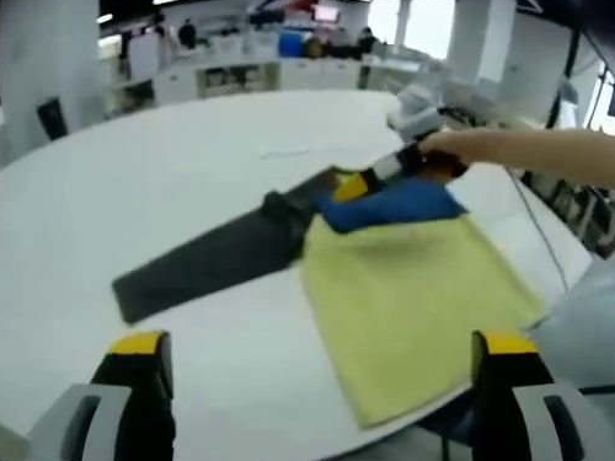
Input: What's the length of the vector from the spot at pixel (x=244, y=119) to the large white round table at (x=100, y=231)? No need to be exact. Tell me briefly.
Output: About 56 cm.
Input: Which is nearer to us in this shot, the large white round table at (x=100, y=231) or the garment at (x=413, y=299)? Answer in a sentence.
Output: That would be the garment.
Input: How far is the dark template at (x=223, y=253) from where the picture was taken? No need to be exact. Tell me briefly.
Output: Roughly 37 cm.
Input: Depth reading at the spot at pixel (x=290, y=133)? No need to be exact. Tell me briefly.
Output: Estimated at 69 cm.
Input: Distance of the garment at (x=413, y=299) relative to the dark template at (x=223, y=253)? No need to be exact. Tell me briefly.
Output: Close to 28 cm.
Input: Of the two, the spot at pixel (x=178, y=176) and the spot at pixel (x=452, y=260), which is closest to the camera? Tell me briefly.
Output: The spot at pixel (x=452, y=260), I think.
Input: The spot at pixel (x=349, y=366) closer than the spot at pixel (x=463, y=118)? Reply YES or NO.
Output: YES.
Input: How far away from the viewer does the spot at pixel (x=501, y=343) sit? No need to be exact. Tell me briefly.
Output: About 8 cm from the camera.
